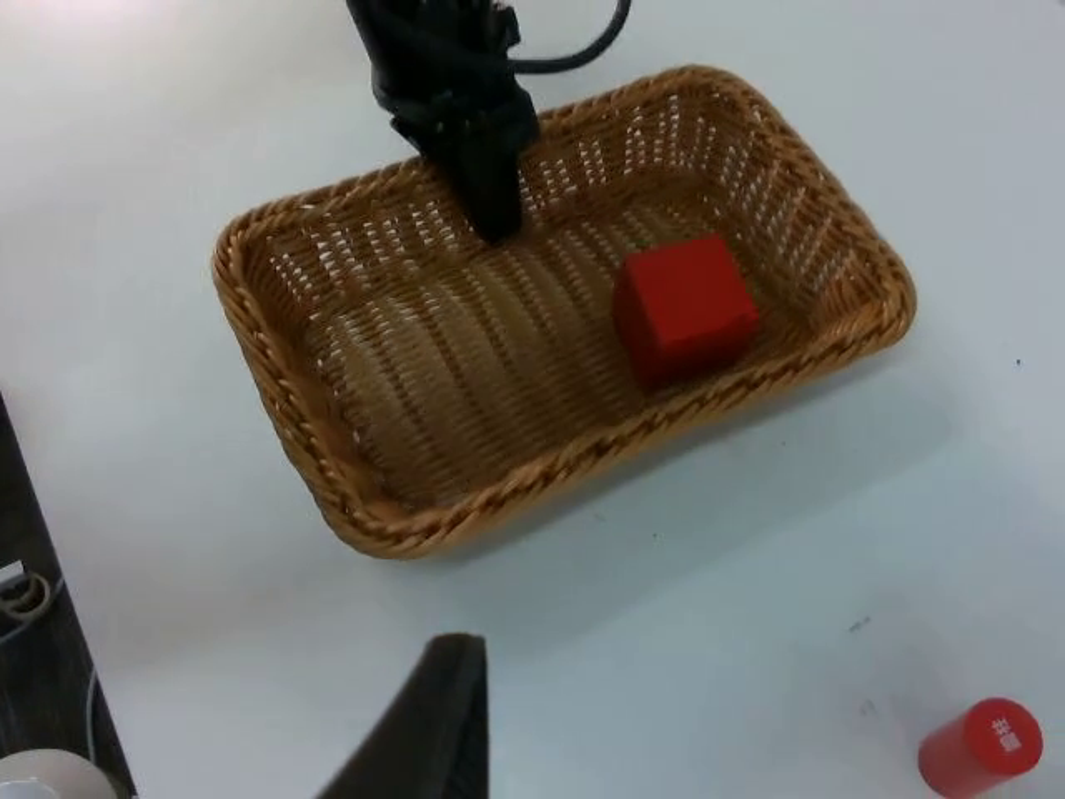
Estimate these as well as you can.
### How wide is the cube, for grasping purposes? Reply in plain English.
I'd estimate 7.2 cm.

### distance from the basket at (x=566, y=317) to the cube at (x=683, y=310)? Reply in plain English.
Around 8.3 cm.

### Distance of the cube from the lens? Reply in plain English.
Looks like 48.3 cm.

### How much distance separates the camera from the basket? Reply in plain English.
Roughly 54.7 cm from the viewpoint.

